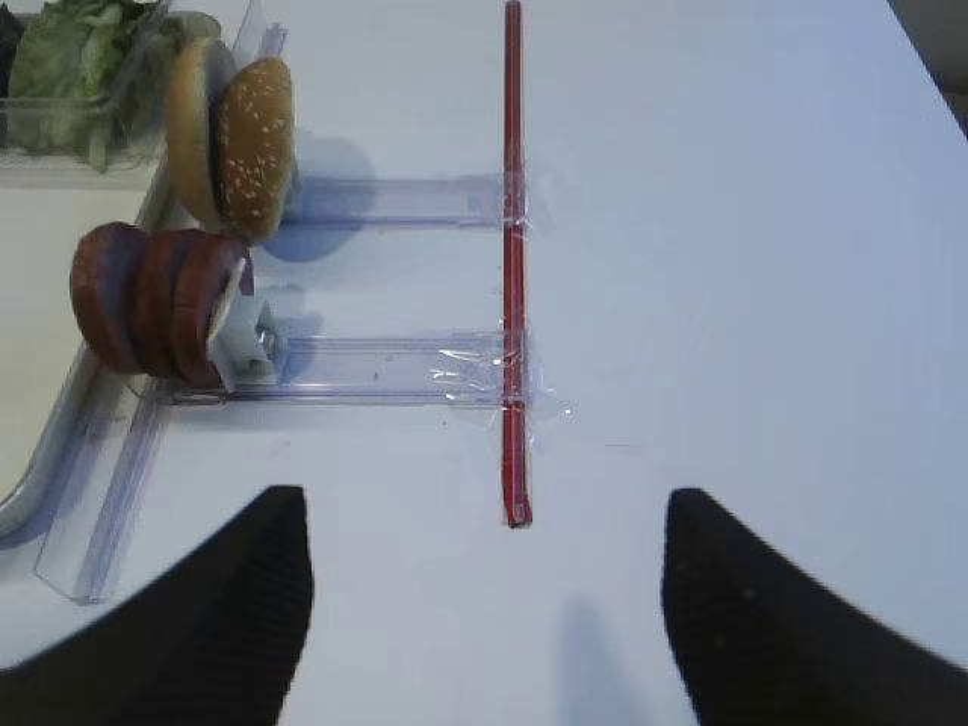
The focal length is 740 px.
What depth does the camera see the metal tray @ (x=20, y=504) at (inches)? About 11.6 in.
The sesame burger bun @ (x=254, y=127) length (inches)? About 3.3 in.
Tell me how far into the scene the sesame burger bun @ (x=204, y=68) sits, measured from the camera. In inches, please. About 13.7 in.
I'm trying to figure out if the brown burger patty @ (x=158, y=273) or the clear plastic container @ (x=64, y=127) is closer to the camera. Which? The brown burger patty.
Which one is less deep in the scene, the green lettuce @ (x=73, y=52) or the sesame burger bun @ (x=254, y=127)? The sesame burger bun.
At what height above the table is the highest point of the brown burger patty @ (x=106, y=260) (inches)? About 2.8 in.
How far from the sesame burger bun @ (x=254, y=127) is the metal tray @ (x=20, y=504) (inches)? About 7.3 in.
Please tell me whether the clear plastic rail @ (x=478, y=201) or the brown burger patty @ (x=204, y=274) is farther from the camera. The clear plastic rail.
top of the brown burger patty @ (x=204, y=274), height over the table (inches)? About 2.6 in.
